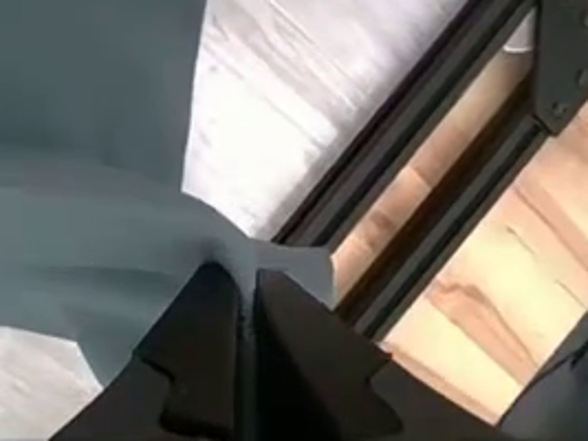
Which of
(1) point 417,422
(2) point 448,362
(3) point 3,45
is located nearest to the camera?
(1) point 417,422

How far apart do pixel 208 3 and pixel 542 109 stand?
0.169 metres

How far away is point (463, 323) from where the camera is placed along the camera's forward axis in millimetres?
411

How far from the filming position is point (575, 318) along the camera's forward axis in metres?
0.449

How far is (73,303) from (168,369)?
256 millimetres

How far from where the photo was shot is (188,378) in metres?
0.070

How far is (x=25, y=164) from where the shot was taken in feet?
0.949

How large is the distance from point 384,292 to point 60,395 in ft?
0.537

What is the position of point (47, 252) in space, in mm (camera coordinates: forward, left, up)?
(297, 107, -14)

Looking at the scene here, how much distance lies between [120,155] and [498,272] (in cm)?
21.9

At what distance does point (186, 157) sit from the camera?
32.0 centimetres

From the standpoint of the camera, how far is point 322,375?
7.3 centimetres

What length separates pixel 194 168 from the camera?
323 millimetres

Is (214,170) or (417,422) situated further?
(214,170)

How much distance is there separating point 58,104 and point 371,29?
148mm

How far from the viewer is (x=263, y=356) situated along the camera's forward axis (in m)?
0.088

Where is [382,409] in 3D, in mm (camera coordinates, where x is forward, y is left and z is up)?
(68, -7, -17)

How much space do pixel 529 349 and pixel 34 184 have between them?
297mm

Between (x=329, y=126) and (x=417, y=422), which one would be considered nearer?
(x=417, y=422)

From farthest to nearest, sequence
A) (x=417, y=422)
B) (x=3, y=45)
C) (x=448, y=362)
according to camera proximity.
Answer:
(x=448, y=362), (x=3, y=45), (x=417, y=422)

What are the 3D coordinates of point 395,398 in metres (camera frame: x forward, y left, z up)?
(0.070, -0.009, -0.016)

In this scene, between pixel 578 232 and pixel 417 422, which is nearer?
pixel 417 422

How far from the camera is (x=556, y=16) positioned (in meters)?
0.348
